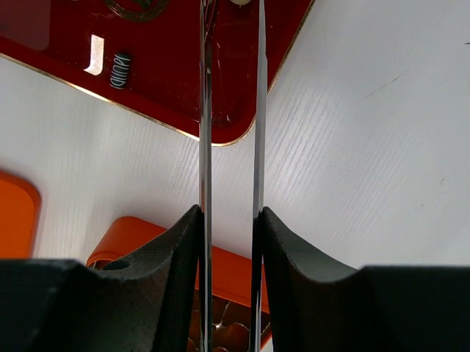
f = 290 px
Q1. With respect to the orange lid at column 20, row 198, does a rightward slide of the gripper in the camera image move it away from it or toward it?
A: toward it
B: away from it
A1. B

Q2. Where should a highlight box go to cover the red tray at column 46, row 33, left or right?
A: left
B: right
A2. A

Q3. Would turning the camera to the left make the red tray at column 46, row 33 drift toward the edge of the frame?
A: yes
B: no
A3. B

